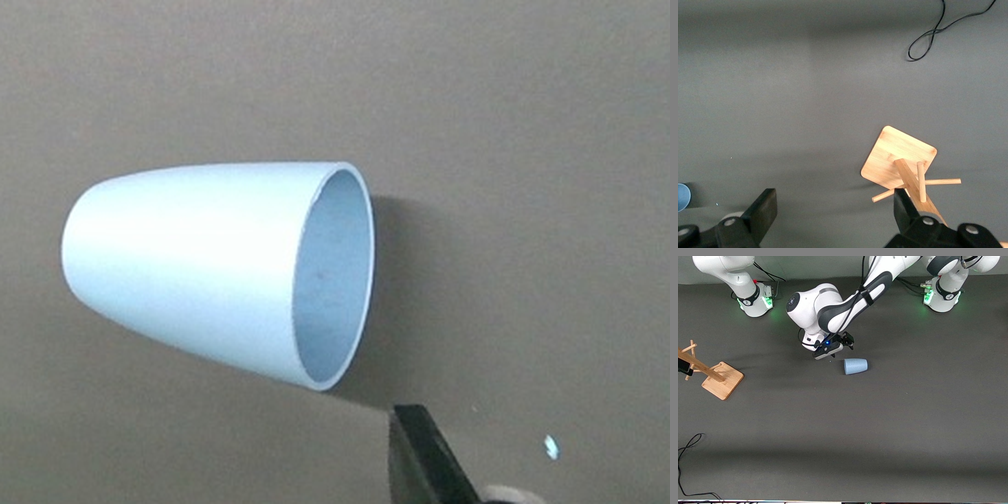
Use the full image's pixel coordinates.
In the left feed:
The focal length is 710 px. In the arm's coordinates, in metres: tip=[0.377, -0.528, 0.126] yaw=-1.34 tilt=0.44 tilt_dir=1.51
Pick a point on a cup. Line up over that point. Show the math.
Cup: pixel (217, 269)
Going straight down, the gripper lands at: (298, 378)
Offset right in the image ≈ -0.020 m
Offset up in the image ≈ 0.037 m
Image right, in the arm's axes = (cos(yaw), sin(yaw)) = (cos(-1.34), sin(-1.34)) = (0.229, -0.973)
Image up, in the arm's axes = (-sin(yaw), cos(yaw)) = (0.973, 0.229)
Move = offset right * image right + offset up * image up = -0.020 * (0.229, -0.973) + 0.037 * (0.973, 0.229) = (0.031, 0.028) m
Target = tip + move = (0.377, -0.528) + (0.031, 0.028) = (0.408, -0.500) m
Distance to move = sqrt(0.031^2 + 0.028^2) = 0.042 m
Lined up to begin with (within 0.02 m)? 0.042 >= 0.02, so no
